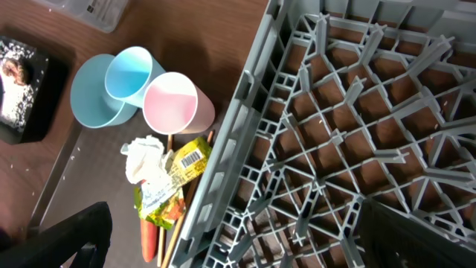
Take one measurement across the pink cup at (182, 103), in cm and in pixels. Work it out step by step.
Physical size ≈ 8.5 cm
Endpoints: (143, 103), (211, 103)
Size in the image = 211 - 143 = 68 px
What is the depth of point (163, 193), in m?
0.316
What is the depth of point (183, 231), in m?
0.255
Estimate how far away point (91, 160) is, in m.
0.428
